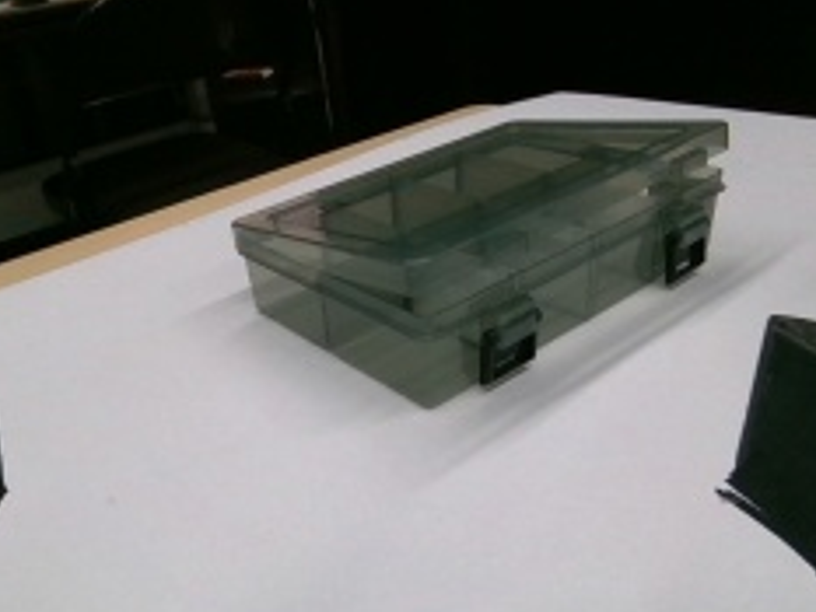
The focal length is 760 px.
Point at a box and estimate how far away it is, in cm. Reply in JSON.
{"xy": [446, 260], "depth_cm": 26.7}
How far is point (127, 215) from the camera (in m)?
1.265
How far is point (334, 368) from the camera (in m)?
0.327
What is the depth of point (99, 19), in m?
1.096
